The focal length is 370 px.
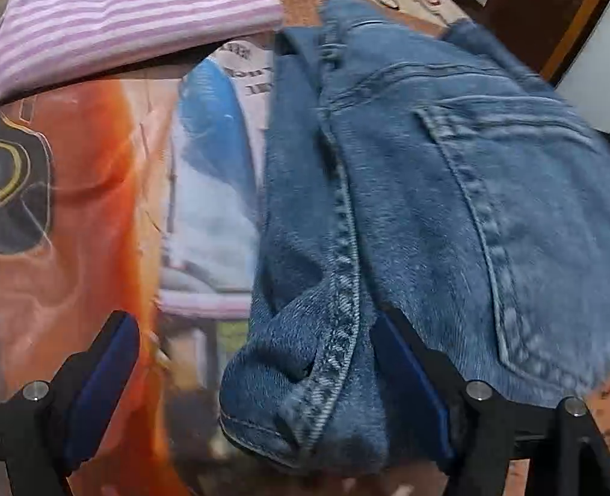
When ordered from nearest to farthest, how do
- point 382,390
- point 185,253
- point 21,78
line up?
point 382,390 < point 185,253 < point 21,78

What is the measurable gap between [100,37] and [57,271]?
0.196 meters

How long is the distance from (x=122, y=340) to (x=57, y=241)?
5.31 inches

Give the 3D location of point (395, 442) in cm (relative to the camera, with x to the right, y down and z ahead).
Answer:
(2.9, 5.9, 9.9)

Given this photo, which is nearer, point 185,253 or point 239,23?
point 185,253

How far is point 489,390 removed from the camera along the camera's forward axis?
0.245 ft

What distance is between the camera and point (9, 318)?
0.153 metres

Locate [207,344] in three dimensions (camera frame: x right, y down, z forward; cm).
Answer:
(-4.4, 4.4, 16.1)

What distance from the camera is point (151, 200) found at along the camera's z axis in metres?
0.205

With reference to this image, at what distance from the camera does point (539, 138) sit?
0.447 ft

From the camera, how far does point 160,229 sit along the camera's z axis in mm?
194

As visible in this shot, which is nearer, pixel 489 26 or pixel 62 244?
pixel 62 244

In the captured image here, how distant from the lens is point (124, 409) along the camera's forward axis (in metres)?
0.145

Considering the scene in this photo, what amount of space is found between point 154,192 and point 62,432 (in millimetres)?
172

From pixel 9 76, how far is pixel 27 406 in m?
0.298

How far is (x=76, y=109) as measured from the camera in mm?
235

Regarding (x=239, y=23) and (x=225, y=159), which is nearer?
(x=225, y=159)

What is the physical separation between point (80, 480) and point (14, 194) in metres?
0.176

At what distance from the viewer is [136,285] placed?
180 millimetres

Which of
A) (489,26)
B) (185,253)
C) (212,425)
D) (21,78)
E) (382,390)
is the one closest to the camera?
(382,390)

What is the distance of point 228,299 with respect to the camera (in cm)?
17.0

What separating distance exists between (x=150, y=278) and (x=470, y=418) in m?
0.163

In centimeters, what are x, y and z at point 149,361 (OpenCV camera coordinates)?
(-7.2, 5.5, 15.8)
